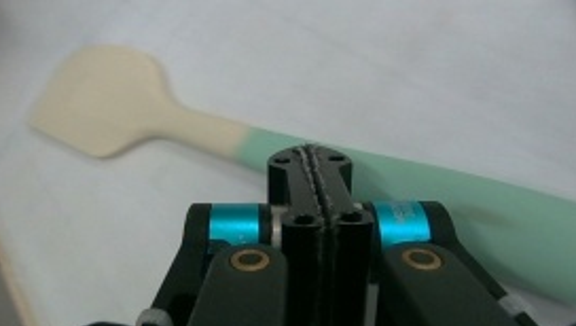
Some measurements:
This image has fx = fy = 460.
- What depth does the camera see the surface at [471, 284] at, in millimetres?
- Approximately 62 mm.
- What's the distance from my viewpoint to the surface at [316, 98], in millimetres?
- 125 mm from the camera.
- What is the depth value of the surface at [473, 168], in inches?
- Its depth is about 4.0 in.
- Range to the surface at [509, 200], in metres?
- About 0.095 m from the camera.
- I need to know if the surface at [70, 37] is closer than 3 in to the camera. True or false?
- false
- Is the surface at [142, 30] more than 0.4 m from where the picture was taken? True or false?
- false
